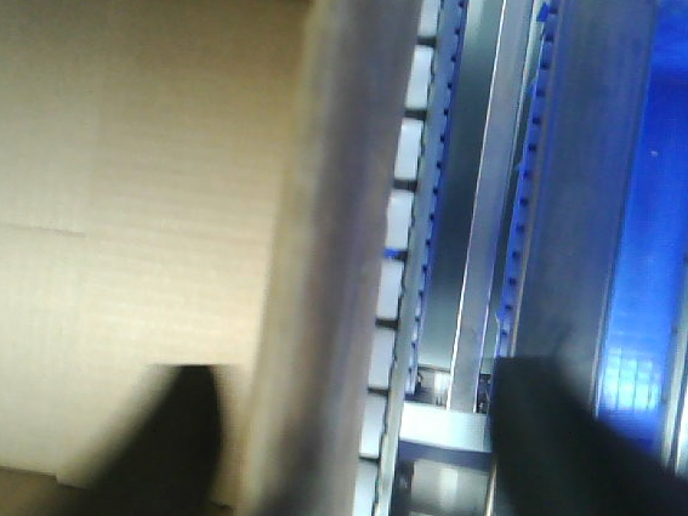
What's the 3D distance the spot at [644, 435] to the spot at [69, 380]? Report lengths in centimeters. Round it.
28cm
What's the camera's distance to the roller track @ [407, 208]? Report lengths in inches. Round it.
12in
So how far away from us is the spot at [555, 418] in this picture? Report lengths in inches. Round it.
4in
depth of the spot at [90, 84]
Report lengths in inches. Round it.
12in
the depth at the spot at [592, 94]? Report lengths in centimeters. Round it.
26cm
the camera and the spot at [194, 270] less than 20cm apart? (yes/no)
no
